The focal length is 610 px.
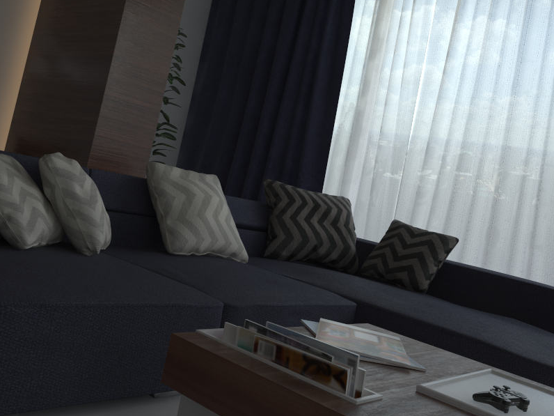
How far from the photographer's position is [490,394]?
1.25m

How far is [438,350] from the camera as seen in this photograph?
5.67 feet

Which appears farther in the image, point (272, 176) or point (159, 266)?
point (272, 176)

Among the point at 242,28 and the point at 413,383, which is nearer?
the point at 413,383

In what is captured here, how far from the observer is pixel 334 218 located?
11.7 ft

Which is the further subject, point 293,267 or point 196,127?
point 196,127

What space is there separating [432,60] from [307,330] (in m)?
3.08

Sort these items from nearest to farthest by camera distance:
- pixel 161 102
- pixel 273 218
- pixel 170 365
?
1. pixel 170 365
2. pixel 273 218
3. pixel 161 102

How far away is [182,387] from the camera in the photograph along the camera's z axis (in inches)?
49.1

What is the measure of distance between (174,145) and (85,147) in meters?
1.84

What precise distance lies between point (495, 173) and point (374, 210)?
33.6 inches

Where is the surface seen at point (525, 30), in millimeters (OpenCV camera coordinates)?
(1551, -1108, 3803)

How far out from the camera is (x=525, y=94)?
151 inches

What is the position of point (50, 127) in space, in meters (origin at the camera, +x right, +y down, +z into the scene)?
(-1.49, -0.52, 3.97)

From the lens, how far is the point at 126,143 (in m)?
3.85

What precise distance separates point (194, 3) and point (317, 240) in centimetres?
296

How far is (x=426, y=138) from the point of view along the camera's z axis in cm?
423

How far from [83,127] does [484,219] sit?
2.57 m

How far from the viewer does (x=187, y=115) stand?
5567 mm

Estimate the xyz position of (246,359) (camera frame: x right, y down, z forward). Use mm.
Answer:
(-59, 288, 1218)

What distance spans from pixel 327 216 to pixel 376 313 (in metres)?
1.01

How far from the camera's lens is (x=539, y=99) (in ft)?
12.3

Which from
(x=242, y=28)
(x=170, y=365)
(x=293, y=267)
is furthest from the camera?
(x=242, y=28)
